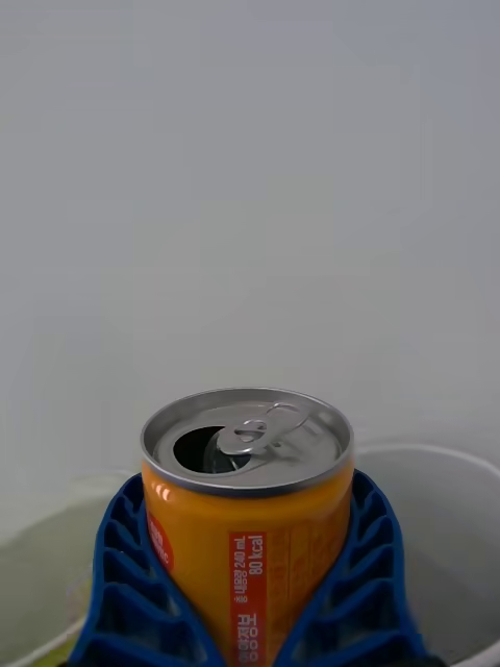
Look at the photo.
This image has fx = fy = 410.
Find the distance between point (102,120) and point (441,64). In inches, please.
roughly 11.6 inches
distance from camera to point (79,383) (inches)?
roughly 17.4 inches
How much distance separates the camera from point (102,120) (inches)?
roughly 15.1 inches
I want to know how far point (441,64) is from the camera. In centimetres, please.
roughly 31.3 centimetres
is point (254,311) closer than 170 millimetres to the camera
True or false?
false
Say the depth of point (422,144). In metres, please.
roughly 0.328 metres
